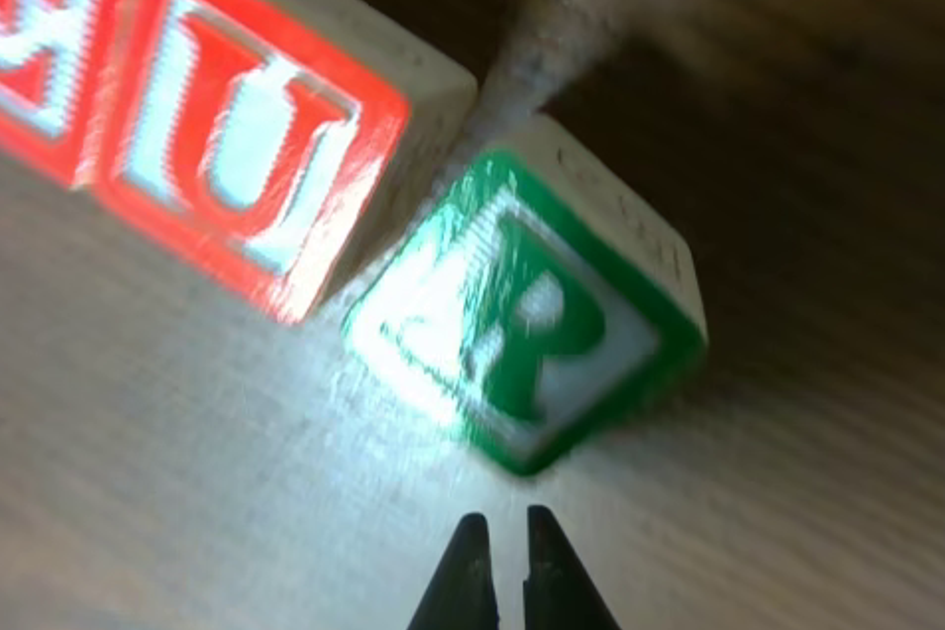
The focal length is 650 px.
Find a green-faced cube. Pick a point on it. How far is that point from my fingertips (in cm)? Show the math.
Where the fingertips would meet: at (487, 564), depth ≈ 9.5 cm
Green-faced cube: at (527, 323), depth ≈ 6.8 cm
Ahead = object depth - fingertip depth = 6.8 - 9.5 = -2.7 cm
Right of the fingertips ≈ 0.4 cm
Down from the fingertips ≈ -3.5 cm
Distance = √(ahead² + right² + down²) = √((-2.7)² + 0.4² + (-3.5)²) = 4.4 cm
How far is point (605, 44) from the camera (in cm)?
8.4
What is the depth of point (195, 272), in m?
0.11
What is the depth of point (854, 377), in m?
0.09
